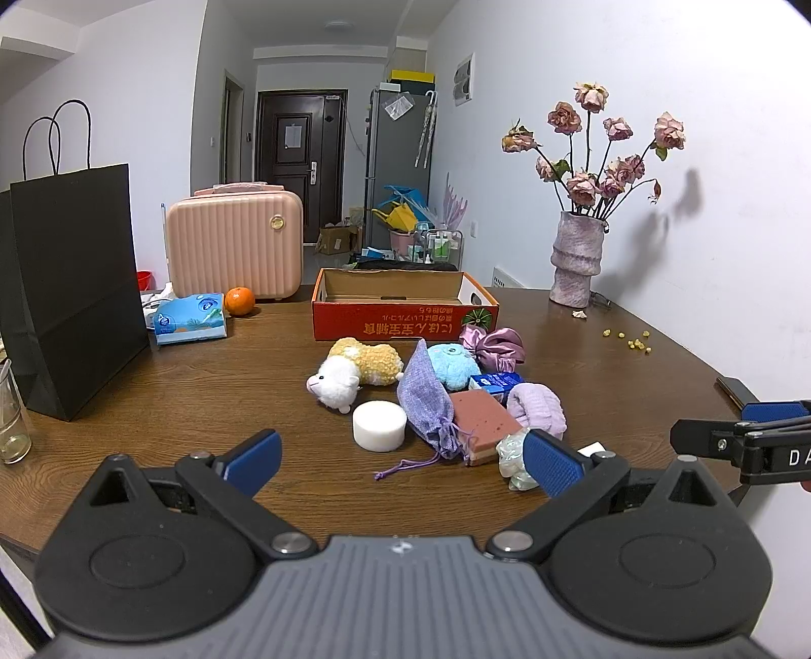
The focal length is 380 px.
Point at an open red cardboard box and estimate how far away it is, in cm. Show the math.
Position in the image: (406, 317)
Opposite edges: (310, 302), (500, 304)
Span in the image = √((500 − 310)² + (304 − 302)²) = 190 px
Actual span ≈ 34.0 cm
Distance = focal length × actual span / span in the image = 380 × 34.0 / 190 = 68.0 cm
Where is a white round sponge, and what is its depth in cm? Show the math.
Position in the image: (379, 425)
Opposite edges: (352, 426), (405, 426)
Span in the image = 405 − 352 = 53 px
Actual span ≈ 5.8 cm
Distance = focal length × actual span / span in the image = 380 × 5.8 / 53 = 41.6 cm
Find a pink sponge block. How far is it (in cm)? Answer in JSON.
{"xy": [484, 424], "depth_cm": 41.6}
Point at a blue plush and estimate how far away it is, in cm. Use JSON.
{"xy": [451, 365], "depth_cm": 53.9}
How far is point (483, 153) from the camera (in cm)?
202.3
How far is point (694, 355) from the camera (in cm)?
70.7
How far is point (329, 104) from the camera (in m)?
4.216
